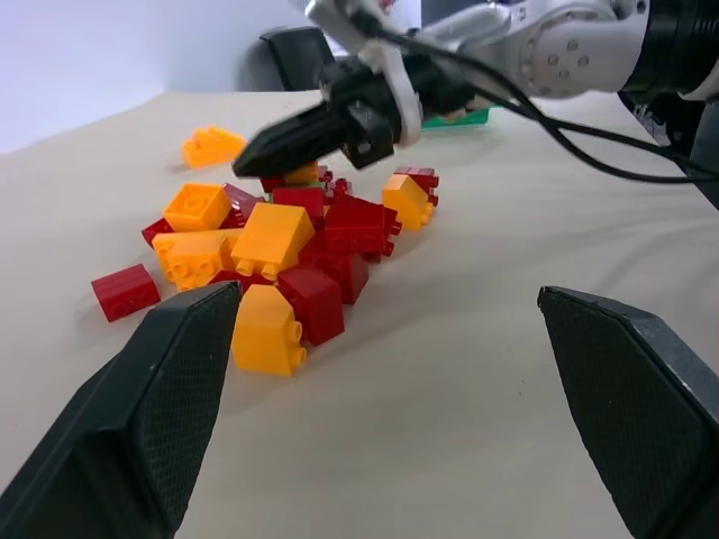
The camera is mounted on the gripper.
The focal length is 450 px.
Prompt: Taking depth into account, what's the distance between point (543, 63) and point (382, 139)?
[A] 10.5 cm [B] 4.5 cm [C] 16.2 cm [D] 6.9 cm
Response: [A] 10.5 cm

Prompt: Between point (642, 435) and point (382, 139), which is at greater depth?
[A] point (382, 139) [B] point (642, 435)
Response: [A] point (382, 139)

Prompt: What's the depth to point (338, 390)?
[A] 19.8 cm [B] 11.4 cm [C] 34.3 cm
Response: [A] 19.8 cm

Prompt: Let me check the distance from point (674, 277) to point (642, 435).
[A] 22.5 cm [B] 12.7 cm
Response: [A] 22.5 cm

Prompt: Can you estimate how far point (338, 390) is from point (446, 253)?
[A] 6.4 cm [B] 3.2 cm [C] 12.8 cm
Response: [C] 12.8 cm

